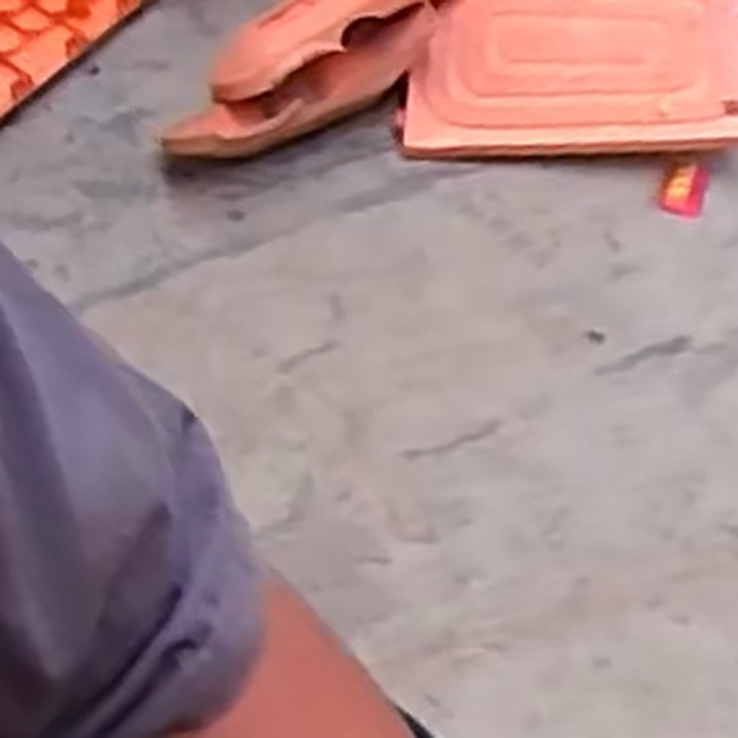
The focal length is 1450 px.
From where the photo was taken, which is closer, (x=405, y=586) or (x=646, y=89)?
(x=405, y=586)

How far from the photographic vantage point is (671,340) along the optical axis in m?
1.259

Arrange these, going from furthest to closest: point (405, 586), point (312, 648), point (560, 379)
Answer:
point (560, 379) → point (405, 586) → point (312, 648)

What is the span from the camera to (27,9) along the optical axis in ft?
4.561

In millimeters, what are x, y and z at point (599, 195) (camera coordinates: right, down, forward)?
(213, -161, 1343)

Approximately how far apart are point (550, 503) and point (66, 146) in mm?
546

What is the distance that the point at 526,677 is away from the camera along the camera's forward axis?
107.4cm

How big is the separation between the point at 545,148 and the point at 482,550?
0.424m

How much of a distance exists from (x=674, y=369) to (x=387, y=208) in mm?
293

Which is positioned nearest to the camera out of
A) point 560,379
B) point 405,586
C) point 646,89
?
point 405,586

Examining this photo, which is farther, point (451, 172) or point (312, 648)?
point (451, 172)

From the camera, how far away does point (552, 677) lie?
1.077m

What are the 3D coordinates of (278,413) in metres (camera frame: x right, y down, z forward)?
(-0.074, 0.036, 1.195)

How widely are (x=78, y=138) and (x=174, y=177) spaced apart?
4.01 inches

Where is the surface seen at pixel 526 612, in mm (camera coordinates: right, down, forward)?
(118, 182, 1103)

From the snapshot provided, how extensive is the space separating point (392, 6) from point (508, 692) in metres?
0.665

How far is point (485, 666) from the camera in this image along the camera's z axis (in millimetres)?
1076

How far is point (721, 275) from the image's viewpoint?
1.316 meters

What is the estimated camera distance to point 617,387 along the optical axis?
4.030 feet

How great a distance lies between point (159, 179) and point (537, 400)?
39.3cm

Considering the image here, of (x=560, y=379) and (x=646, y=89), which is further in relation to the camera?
(x=646, y=89)

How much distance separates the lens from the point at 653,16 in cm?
141.9

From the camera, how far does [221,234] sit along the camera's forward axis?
1.280 m
